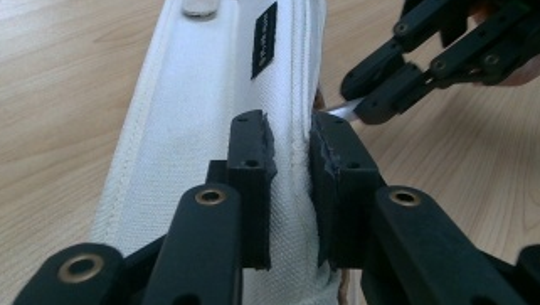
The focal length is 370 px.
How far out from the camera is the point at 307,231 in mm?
99

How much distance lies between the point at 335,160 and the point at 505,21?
14.2 cm

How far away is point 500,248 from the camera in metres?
0.225

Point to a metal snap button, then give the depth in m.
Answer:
(199, 2), 0.252 m

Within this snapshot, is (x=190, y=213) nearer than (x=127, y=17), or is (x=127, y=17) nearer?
(x=190, y=213)

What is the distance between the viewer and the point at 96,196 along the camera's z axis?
0.593 feet

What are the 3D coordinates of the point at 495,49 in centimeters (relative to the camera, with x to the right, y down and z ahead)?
(10.5, -4.8, 17.0)

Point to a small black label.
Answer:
[264,39]

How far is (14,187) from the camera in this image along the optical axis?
17.3 cm

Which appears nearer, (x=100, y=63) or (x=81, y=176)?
(x=81, y=176)

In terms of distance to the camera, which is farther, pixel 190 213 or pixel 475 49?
pixel 475 49

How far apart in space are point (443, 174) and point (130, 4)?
256 millimetres

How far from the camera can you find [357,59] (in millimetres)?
300

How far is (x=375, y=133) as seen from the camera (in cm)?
25.5

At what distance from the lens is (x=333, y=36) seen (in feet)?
1.019

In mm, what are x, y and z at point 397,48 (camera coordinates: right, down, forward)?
(70, -57, 199)

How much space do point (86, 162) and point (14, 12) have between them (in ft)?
0.428

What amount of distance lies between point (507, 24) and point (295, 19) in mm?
99

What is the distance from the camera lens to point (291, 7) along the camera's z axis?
16.8 cm
